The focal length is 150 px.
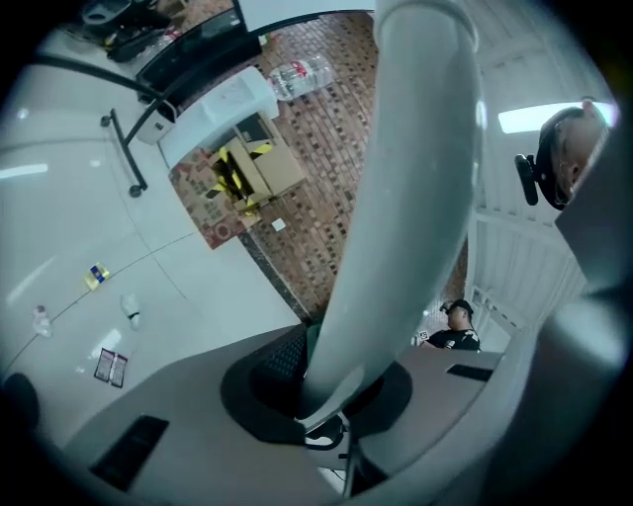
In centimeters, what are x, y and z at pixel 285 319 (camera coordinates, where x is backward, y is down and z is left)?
(-133.6, 68.6, 24.7)

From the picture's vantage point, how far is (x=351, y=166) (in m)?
1.150

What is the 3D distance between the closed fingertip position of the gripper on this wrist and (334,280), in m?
1.460

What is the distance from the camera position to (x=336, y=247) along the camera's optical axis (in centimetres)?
139.8

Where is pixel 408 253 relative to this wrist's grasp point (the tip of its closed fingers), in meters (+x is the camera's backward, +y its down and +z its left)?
(0.058, -0.051, -0.030)

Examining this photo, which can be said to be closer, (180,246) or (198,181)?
(180,246)

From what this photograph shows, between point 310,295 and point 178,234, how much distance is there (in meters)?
1.291

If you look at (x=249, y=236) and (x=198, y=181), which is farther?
(x=249, y=236)

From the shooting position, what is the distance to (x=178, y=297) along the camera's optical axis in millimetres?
512

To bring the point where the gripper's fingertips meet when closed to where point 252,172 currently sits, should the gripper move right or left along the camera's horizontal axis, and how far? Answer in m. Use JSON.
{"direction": "left", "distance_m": 0.335}

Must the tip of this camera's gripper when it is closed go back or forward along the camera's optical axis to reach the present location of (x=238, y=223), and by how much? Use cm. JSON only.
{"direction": "forward", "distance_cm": 73.1}

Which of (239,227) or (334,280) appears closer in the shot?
(239,227)

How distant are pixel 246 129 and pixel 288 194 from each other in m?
0.580

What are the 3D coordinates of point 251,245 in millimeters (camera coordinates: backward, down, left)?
(-1304, -23, 540)

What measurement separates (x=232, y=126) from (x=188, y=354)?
3.996ft

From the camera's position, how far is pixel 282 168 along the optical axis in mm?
820

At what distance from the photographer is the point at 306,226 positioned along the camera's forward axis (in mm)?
1308

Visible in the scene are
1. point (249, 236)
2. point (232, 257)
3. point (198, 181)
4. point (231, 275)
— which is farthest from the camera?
point (249, 236)

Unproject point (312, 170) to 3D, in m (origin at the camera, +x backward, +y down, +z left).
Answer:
(-1.145, -0.639, -0.007)

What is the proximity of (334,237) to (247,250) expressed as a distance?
81.2 cm

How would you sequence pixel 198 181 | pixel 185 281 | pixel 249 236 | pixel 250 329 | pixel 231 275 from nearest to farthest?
pixel 185 281 → pixel 198 181 → pixel 250 329 → pixel 231 275 → pixel 249 236

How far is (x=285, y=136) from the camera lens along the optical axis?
103.0 cm

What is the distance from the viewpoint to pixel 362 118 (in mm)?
1001

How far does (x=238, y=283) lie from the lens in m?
0.988

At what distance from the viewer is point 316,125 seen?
1.012 metres

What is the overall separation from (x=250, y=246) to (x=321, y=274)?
2.416 feet

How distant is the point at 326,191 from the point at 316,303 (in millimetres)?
1185
